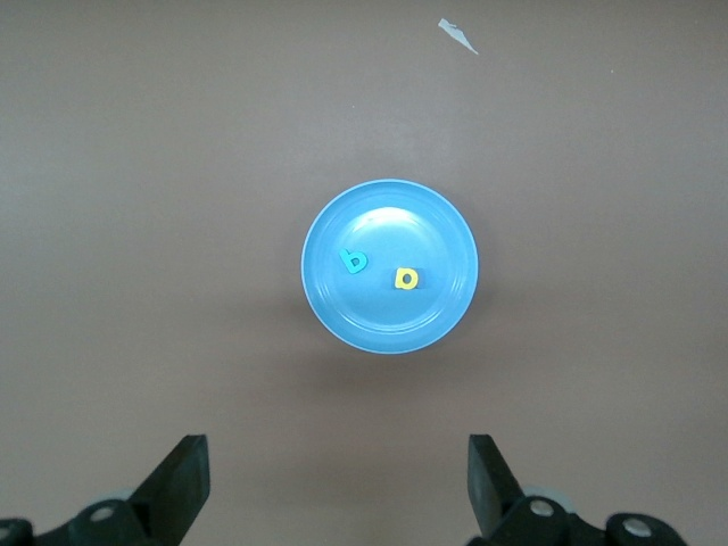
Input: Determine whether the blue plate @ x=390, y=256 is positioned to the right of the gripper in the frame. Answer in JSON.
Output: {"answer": true}
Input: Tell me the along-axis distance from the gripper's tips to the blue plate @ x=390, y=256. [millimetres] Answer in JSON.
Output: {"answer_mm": 353}
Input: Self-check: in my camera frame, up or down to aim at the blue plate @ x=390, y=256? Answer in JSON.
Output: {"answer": "up"}
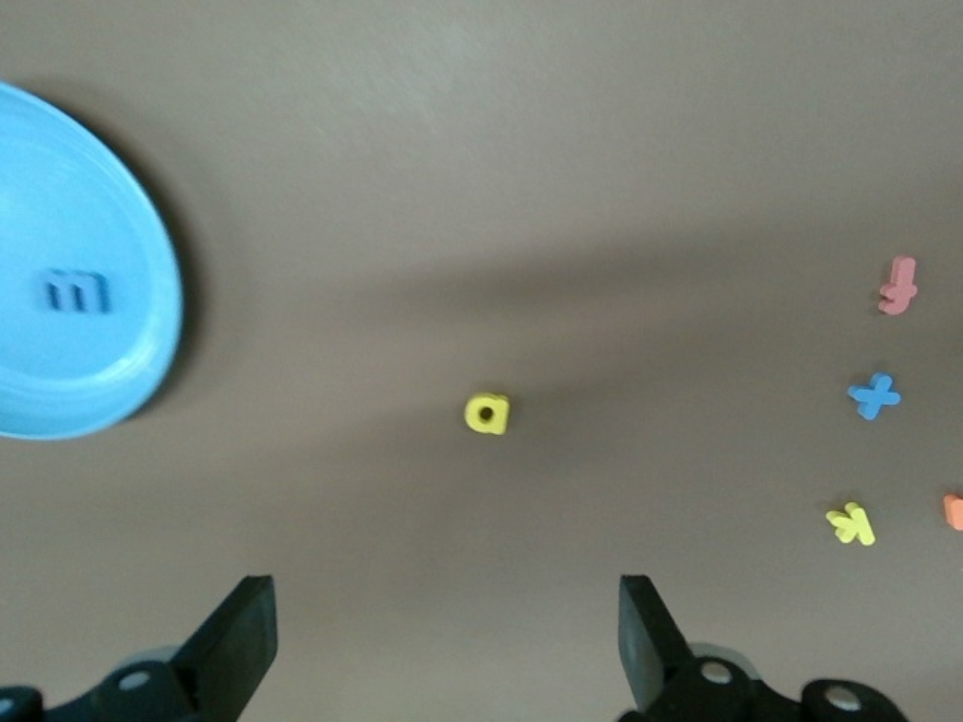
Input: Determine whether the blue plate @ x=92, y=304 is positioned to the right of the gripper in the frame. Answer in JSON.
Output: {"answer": false}
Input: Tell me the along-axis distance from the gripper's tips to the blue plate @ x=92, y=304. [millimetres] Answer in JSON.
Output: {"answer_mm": 176}
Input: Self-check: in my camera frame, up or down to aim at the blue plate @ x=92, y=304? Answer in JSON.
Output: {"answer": "up"}
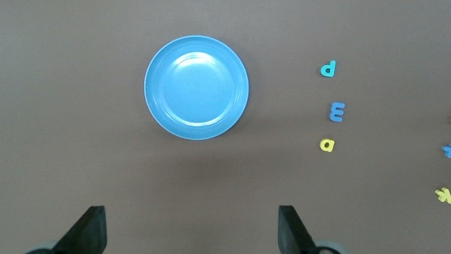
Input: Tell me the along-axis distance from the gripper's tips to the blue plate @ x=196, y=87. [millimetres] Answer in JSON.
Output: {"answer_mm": 413}
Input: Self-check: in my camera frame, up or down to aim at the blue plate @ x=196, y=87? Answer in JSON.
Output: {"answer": "up"}
